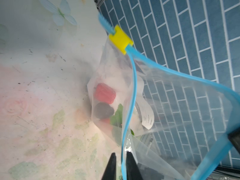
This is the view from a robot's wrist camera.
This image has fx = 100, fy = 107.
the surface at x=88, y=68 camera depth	16 inches
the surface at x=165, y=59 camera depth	20 inches
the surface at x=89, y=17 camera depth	18 inches
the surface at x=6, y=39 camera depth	10 inches
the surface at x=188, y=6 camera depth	16 inches
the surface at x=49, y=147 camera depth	10 inches
